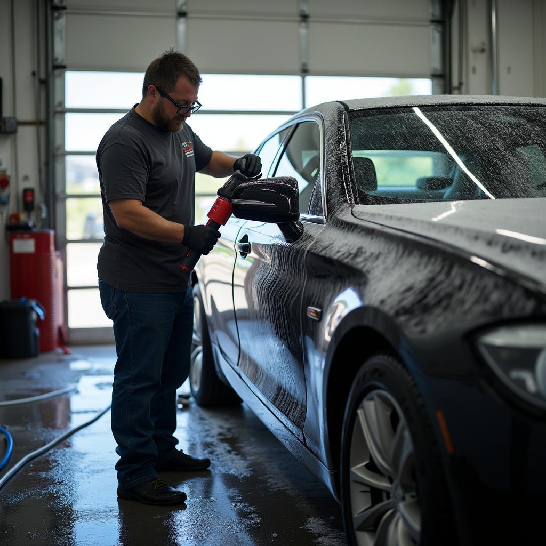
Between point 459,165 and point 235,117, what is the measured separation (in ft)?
20.4

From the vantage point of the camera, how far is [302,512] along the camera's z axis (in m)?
2.67

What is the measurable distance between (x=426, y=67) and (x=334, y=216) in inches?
275

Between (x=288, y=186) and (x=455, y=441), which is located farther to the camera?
(x=288, y=186)

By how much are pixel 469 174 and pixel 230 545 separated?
1.48 metres

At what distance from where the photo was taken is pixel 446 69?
8547mm

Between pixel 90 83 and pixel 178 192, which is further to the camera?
pixel 90 83

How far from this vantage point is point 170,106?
2.80m

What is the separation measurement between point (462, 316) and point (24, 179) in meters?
7.32

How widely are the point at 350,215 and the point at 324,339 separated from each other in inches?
16.4

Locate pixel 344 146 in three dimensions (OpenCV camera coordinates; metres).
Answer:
(0.24, -0.43, 2.41)

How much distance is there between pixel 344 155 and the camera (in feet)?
7.79

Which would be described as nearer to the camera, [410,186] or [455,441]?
[455,441]

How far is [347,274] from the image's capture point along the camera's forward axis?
1.83m

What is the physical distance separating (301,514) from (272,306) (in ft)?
2.70

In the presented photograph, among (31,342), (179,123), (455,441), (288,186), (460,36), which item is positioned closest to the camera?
(455,441)

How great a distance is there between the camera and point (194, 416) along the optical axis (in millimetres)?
4176

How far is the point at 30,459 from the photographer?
341 cm

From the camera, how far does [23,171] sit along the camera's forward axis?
7.84m

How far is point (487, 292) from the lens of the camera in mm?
1287

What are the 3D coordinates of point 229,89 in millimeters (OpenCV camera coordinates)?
(-511, -2126, 8180)

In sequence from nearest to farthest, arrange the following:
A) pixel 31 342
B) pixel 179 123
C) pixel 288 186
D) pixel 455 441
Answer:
pixel 455 441 → pixel 288 186 → pixel 179 123 → pixel 31 342

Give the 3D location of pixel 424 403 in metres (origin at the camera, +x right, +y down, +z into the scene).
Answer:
(0.30, 0.26, 1.41)
